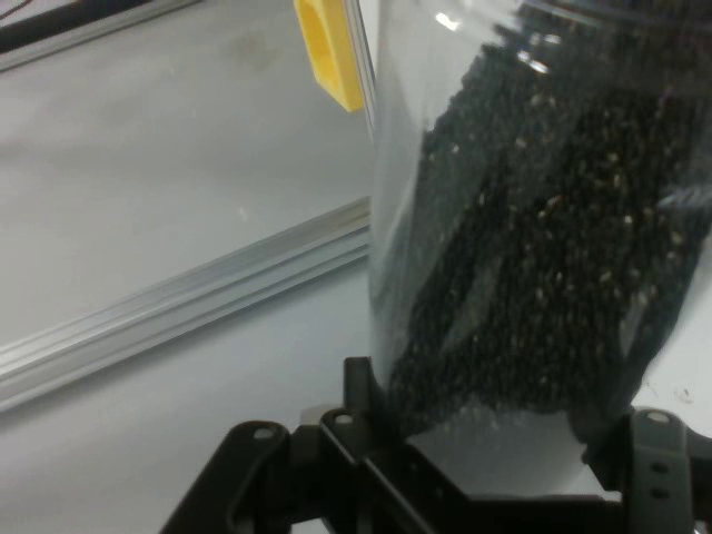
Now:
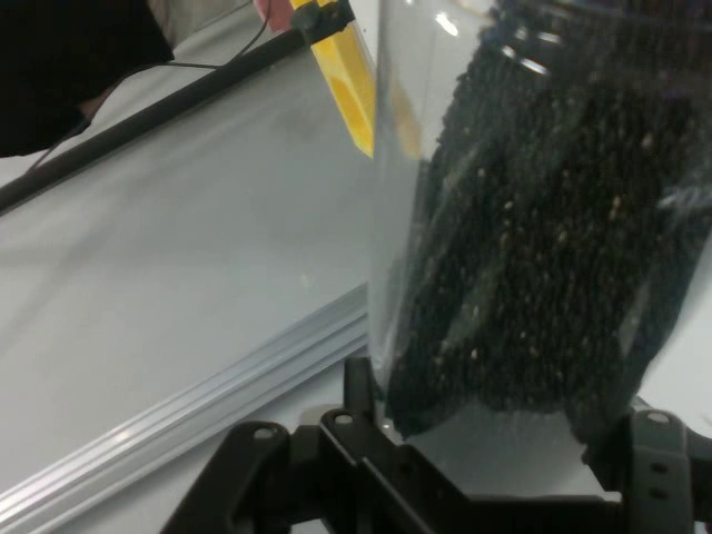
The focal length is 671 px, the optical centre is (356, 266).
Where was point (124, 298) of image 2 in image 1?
[44, 204]
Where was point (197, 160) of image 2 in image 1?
[138, 72]
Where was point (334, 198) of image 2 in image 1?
[281, 133]
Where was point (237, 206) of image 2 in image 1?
[177, 126]
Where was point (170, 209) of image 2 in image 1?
[104, 119]
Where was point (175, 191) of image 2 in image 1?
[111, 101]
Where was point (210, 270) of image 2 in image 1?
[142, 188]
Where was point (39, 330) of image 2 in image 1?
out of view
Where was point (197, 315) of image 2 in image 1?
[123, 232]
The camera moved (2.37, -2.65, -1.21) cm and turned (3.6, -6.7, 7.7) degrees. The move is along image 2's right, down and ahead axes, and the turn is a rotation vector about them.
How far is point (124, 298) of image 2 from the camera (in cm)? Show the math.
Match in image 1: (44, 204)
Lens distortion: small
Without the rotation = (44, 204) rotated by (-3.6, 6.7, -7.7) degrees = (133, 283)
Parallax in y = 283 - 298 = -15 px
Pixels from centre = 283 - 266 = 17 px
Depth = (focal length × move down - pixels from centre × move ahead) / parallax = (671 × (-2.65) - 17 × (-1.21)) / (-15) = (-1778.15 - (-20.57)) / (-15) = -1757.58 / (-15) = 117.2 cm
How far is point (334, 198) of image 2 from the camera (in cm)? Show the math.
Match in image 1: (281, 133)
Lens distortion: small
Without the rotation = (281, 133) rotated by (-3.6, 6.7, -7.7) degrees = (346, 183)
Parallax in y = 183 - 198 = -15 px
Pixels from centre = 183 - 266 = -83 px
Depth = (focal length × move down - pixels from centre × move ahead) / parallax = (671 × (-2.65) - (-83) × (-1.21)) / (-15) = (-1778.15 - 100.43) / (-15) = -1878.58 / (-15) = 125.2 cm
